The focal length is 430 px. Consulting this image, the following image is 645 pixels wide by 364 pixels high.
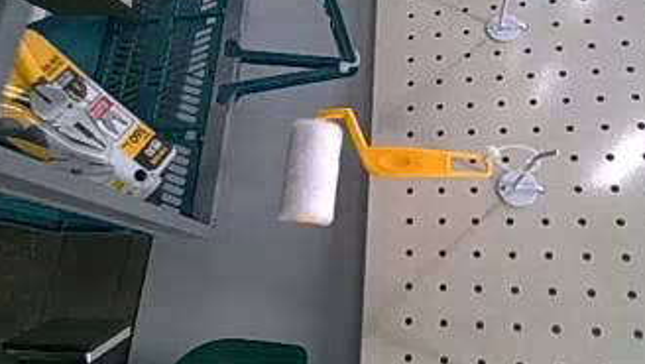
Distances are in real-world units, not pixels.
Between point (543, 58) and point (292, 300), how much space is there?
34.5cm

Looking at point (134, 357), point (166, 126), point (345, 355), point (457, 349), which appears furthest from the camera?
point (134, 357)

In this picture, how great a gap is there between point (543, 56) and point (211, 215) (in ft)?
1.13

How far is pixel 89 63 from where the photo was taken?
16.08 inches

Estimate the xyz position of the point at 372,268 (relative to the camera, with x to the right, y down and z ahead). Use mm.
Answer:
(45, 78, 383)

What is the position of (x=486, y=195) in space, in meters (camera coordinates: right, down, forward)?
(0.147, 0.012, 0.376)

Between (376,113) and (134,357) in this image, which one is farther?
(134,357)

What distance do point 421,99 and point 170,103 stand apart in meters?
0.24

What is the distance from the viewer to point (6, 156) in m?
0.18

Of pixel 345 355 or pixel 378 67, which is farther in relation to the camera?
pixel 378 67

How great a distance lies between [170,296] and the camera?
0.47 m

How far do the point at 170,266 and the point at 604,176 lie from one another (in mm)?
443

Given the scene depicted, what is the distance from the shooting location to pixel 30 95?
292 mm

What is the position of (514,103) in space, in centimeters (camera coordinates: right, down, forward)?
(18.3, -7.5, 39.6)

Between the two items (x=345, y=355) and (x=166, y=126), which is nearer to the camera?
(x=166, y=126)

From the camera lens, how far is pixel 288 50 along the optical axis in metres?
0.53

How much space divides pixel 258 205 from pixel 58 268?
0.19 m

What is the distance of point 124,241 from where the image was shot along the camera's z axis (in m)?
0.47

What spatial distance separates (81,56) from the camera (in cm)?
40.0

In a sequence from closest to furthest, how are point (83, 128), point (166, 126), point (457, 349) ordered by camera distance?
point (83, 128) → point (457, 349) → point (166, 126)

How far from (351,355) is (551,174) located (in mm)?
245

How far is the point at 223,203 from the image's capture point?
48.8cm

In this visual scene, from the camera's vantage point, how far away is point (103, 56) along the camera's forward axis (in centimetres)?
41.7
